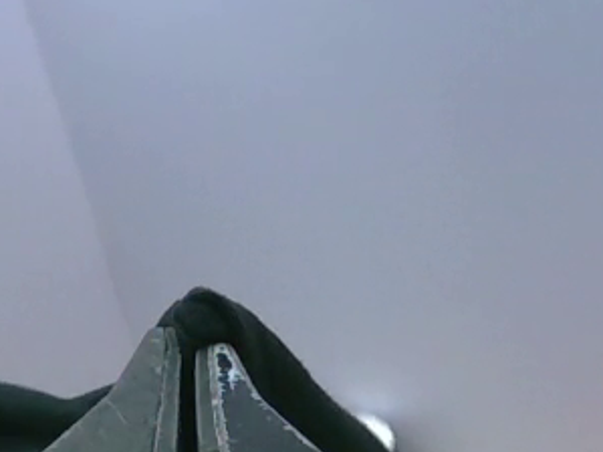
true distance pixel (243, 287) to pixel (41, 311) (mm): 276
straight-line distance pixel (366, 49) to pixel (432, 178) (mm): 139
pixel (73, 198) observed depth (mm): 1065
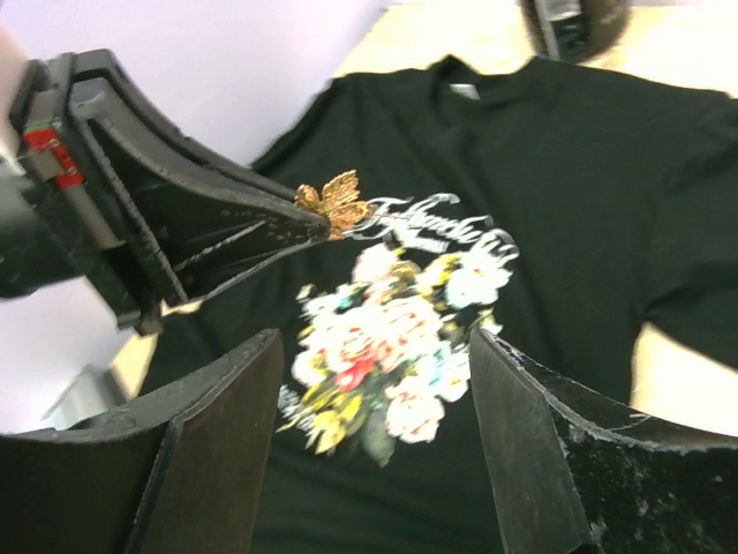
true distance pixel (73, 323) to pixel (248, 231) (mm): 551
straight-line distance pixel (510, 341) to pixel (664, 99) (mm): 261
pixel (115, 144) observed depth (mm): 150
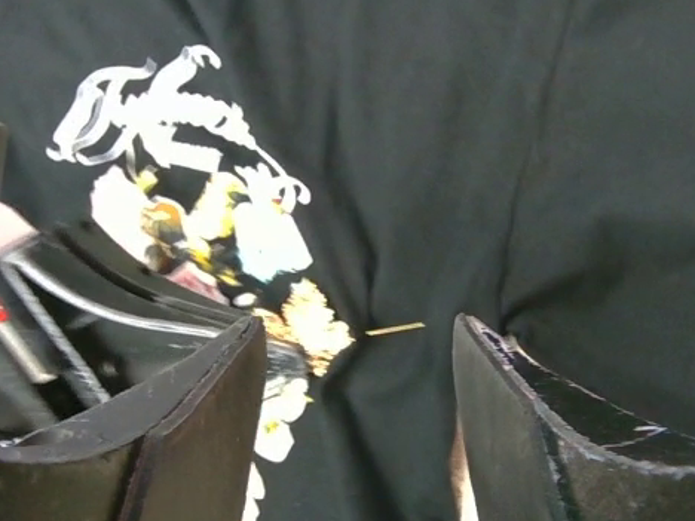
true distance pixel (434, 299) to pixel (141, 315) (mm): 116
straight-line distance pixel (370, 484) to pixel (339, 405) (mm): 34
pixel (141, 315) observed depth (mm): 235
